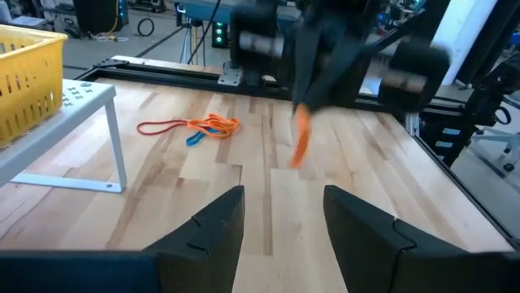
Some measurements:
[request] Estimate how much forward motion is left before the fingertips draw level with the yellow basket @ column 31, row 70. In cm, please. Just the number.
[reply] 8.3
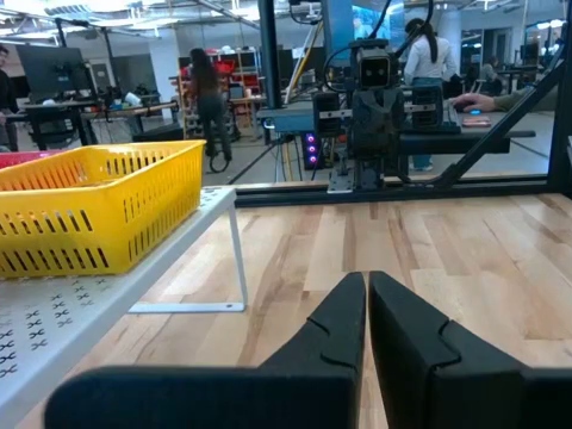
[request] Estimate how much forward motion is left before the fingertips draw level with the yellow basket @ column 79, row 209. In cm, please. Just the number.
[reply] 9.1
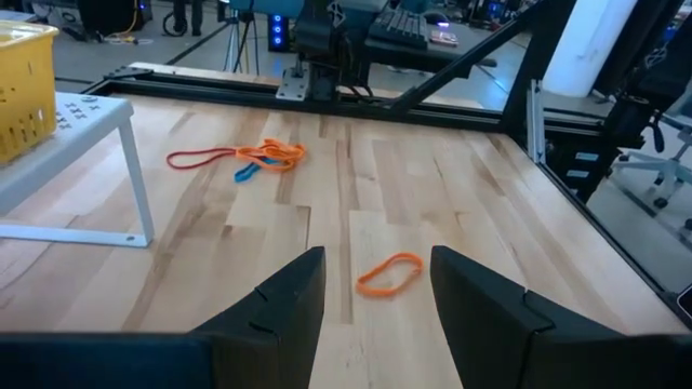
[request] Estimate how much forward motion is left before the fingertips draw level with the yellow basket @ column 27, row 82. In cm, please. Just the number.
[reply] 9.0
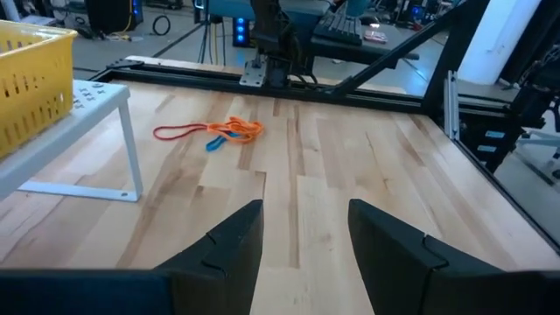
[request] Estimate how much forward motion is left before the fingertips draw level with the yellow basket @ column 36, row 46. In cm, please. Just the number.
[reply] 8.3
